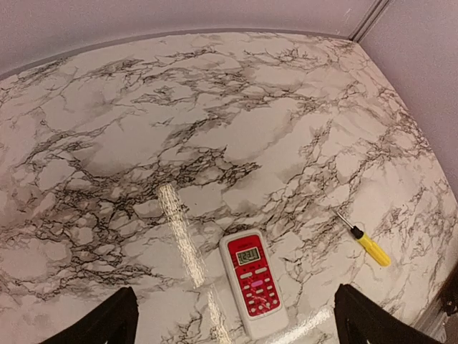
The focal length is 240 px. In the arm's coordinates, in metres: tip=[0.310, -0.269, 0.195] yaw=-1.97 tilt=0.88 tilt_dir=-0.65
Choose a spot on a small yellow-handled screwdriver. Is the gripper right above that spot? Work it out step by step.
Small yellow-handled screwdriver: at (373, 249)
Going straight down, the gripper lands at: (192, 288)
Error right in the picture ≈ 0.274 m
Error up in the picture ≈ 0.037 m
Picture right, in the arm's axes = (cos(yaw), sin(yaw)) = (cos(-1.97), sin(-1.97)) = (-0.389, -0.921)
Picture up, in the arm's axes = (-sin(yaw), cos(yaw)) = (0.921, -0.389)
Move = error right * picture right + error up * picture up = 0.274 * (-0.389, -0.921) + 0.037 * (0.921, -0.389) = (-0.073, -0.267) m
Goal = tip + move = (0.310, -0.269) + (-0.073, -0.267) = (0.237, -0.536) m
Distance to move = sqrt((-0.073)^2 + (-0.267)^2) = 0.277 m
Lined up (within 0.02 m)? 0.277 >= 0.02, so no
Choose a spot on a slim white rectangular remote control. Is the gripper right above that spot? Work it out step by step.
Slim white rectangular remote control: at (244, 252)
Going straight down, the gripper lands at: (192, 288)
Error right in the picture ≈ 0.059 m
Error up in the picture ≈ 0.042 m
Picture right, in the arm's axes = (cos(yaw), sin(yaw)) = (cos(-1.97), sin(-1.97)) = (-0.389, -0.921)
Picture up, in the arm's axes = (-sin(yaw), cos(yaw)) = (0.921, -0.389)
Move = error right * picture right + error up * picture up = 0.059 * (-0.389, -0.921) + 0.042 * (0.921, -0.389) = (0.016, -0.071) m
Goal = tip + move = (0.310, -0.269) + (0.016, -0.071) = (0.326, -0.340) m
Distance to move = sqrt(0.016^2 + (-0.071)^2) = 0.073 m
Lined up (within 0.02 m)? 0.073 >= 0.02, so no
